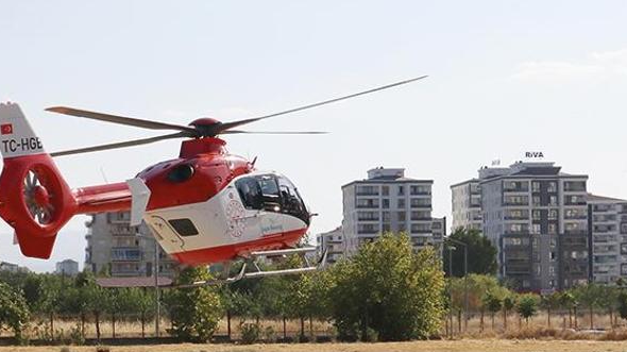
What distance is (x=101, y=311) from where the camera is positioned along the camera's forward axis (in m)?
79.3

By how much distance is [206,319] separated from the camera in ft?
180

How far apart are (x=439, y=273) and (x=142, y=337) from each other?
1376cm

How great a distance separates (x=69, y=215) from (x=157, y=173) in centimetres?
320

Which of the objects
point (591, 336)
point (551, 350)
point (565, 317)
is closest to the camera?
point (551, 350)

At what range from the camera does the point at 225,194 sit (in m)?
30.9

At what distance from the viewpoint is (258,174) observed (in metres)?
32.0

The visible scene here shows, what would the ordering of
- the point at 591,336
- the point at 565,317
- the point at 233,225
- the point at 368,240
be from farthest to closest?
the point at 565,317
the point at 368,240
the point at 591,336
the point at 233,225

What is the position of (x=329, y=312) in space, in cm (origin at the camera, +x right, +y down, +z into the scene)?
(75, 616, 5840)

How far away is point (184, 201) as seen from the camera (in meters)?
30.2

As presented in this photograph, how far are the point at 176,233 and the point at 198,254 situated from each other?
947 mm

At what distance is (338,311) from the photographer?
2279 inches

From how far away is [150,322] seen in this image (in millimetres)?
72291

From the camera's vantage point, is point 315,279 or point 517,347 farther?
point 315,279

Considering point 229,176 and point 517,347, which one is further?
point 517,347

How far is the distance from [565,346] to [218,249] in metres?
20.4

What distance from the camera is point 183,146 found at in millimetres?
31637

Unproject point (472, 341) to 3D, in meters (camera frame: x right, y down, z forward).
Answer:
(6.53, 6.82, 53.16)

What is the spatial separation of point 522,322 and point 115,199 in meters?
42.8

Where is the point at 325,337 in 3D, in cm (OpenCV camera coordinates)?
(54, 711, 5674)

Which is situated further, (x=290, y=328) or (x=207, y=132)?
(x=290, y=328)

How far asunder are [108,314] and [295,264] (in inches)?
844

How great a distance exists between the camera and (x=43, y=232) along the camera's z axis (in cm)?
2692
